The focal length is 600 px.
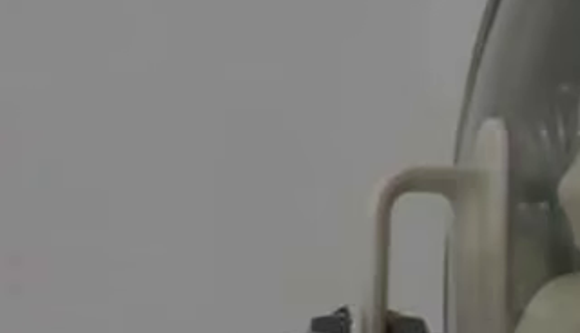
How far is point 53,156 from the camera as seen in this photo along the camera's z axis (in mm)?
522

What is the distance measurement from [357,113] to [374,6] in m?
0.093

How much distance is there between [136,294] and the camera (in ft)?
1.681

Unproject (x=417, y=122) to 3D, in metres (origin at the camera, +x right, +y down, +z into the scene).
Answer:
(0.107, -0.037, 0.488)

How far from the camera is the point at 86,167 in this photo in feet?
1.711

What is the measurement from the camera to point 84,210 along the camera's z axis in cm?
52.0

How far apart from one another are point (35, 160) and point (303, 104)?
23.2 centimetres

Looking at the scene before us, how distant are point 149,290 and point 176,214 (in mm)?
68

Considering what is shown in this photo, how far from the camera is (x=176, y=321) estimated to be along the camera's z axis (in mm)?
507

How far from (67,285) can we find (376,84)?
0.309 meters

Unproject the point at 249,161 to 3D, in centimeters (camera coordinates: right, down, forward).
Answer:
(-3.2, -0.4, 49.5)

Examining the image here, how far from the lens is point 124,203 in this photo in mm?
516

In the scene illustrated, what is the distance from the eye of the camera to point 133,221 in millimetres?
515

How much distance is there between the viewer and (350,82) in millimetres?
493

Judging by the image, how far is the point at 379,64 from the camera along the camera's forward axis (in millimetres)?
495

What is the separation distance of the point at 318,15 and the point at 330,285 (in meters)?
0.225

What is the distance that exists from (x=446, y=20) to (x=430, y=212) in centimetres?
16.4

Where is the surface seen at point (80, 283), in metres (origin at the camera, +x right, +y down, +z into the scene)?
(-0.175, 0.099, 0.517)
